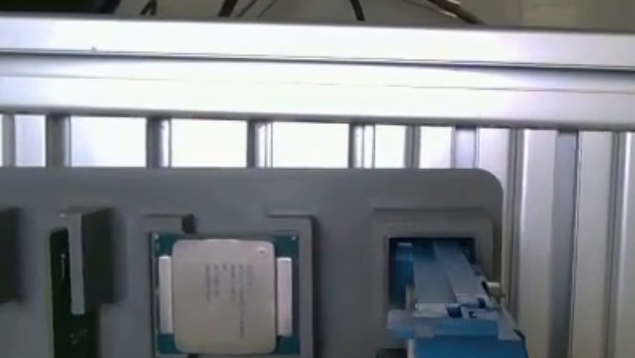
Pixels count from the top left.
How much is the width of the square silver CPU chip at (223,278) (cm)?

Measured across, the square silver CPU chip at (223,278) comes to 3.7 centimeters.

